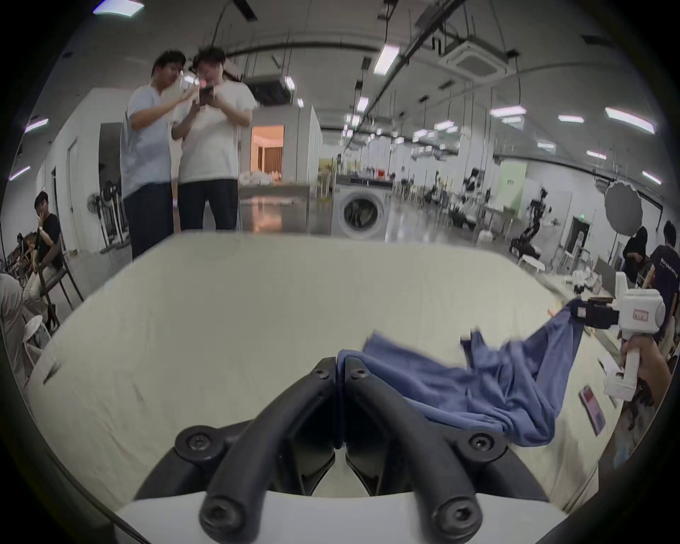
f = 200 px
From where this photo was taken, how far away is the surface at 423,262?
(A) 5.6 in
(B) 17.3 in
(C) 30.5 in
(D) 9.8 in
(C)
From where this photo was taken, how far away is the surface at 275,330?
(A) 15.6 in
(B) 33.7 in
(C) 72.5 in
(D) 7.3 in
(A)
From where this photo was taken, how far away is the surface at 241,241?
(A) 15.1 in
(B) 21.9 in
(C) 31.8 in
(C)
